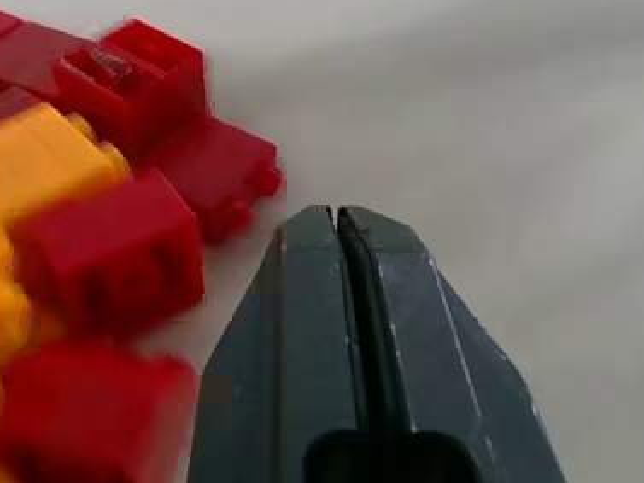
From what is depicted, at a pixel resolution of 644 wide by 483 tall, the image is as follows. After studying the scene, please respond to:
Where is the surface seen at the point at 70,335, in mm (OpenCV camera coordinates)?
(-54, 20, 144)

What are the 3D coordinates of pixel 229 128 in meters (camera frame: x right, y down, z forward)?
(-0.026, -0.032, 0.187)

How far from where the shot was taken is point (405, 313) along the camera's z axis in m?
0.070

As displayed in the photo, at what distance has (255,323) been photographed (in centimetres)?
6.9

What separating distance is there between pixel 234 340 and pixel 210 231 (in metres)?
0.106

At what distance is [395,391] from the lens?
0.064 m

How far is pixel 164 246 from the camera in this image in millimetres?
147

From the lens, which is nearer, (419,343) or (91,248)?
(419,343)

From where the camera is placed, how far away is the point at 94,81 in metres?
0.181

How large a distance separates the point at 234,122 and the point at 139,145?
0.129 feet

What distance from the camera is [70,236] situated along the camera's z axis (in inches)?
5.59

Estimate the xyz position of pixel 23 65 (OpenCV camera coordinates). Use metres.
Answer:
(-0.089, -0.052, 0.191)

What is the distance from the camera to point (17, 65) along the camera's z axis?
0.191 meters

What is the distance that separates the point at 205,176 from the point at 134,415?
7.2 centimetres

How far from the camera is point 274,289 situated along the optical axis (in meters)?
0.072

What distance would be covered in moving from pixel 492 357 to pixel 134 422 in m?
0.076

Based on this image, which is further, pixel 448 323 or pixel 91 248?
pixel 91 248

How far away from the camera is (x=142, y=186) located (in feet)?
0.498

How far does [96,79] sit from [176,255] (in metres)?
0.066

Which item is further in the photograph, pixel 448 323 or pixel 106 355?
pixel 106 355

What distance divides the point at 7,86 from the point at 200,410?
16.0 centimetres
